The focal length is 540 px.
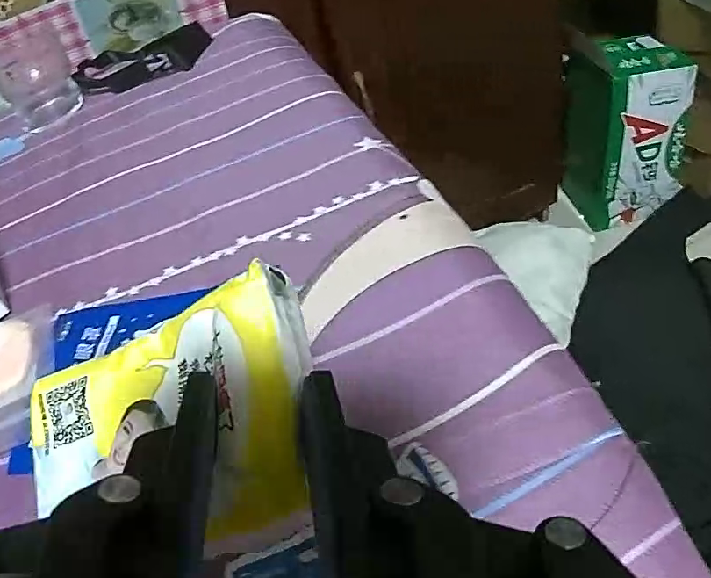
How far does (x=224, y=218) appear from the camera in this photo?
0.962ft

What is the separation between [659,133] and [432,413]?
0.94 meters

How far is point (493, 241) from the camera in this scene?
94.0 centimetres

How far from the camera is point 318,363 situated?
0.710 ft

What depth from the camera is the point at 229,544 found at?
11.7 centimetres

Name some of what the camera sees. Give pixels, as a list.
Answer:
- yellow tissue pack (173, 376)

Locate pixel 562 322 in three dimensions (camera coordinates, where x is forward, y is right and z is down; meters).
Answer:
(0.835, 0.339, 0.058)

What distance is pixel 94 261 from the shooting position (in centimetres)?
28.7

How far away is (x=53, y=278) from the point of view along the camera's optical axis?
28.3 cm

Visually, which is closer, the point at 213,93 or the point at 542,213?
the point at 213,93

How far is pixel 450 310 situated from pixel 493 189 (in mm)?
749

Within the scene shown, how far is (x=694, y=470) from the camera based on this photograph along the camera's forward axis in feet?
2.07

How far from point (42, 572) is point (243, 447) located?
65mm

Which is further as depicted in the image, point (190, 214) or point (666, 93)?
point (666, 93)

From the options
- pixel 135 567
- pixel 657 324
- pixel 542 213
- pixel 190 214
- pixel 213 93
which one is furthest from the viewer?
pixel 542 213

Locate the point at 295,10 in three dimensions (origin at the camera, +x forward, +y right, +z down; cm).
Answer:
(60.5, -6.4, -34.5)

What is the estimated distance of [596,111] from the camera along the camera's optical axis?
0.86m

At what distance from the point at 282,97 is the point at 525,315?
26.3 centimetres
